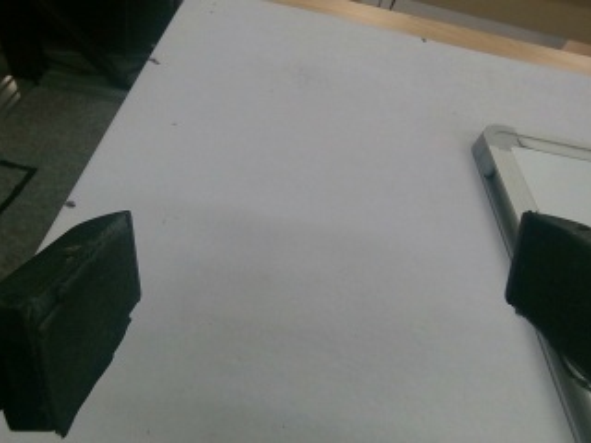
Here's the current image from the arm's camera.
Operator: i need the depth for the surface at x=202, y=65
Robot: 26.0 centimeters, roughly.
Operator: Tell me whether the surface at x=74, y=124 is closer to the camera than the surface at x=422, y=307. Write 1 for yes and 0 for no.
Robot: 0
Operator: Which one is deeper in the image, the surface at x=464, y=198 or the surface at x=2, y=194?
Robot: Looks like the surface at x=2, y=194.
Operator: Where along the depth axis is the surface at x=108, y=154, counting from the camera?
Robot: About 19.3 centimeters.
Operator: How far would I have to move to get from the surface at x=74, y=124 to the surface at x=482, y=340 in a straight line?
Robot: That's roughly 124.9 centimeters.
